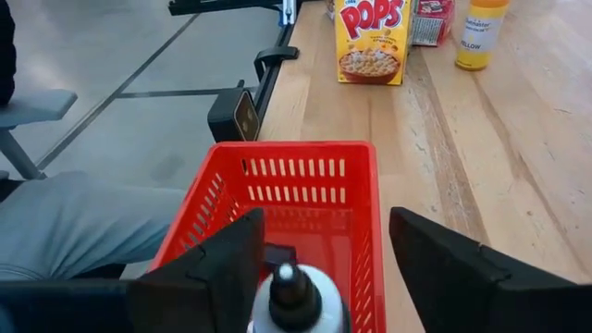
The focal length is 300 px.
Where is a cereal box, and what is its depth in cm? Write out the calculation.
Pixel: (372, 37)
Edges: (336, 43), (410, 43)
Span in pixels = 410 - 336 = 74 px
True span ≈ 7.5 cm
Depth = focal length · true span / span in pixels = 300 · 7.5 / 74 = 30.4 cm
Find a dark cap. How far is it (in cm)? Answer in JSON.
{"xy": [296, 301], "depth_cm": 7.8}
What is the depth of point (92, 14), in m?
3.693
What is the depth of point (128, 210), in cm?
58.6
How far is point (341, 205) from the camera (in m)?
0.223
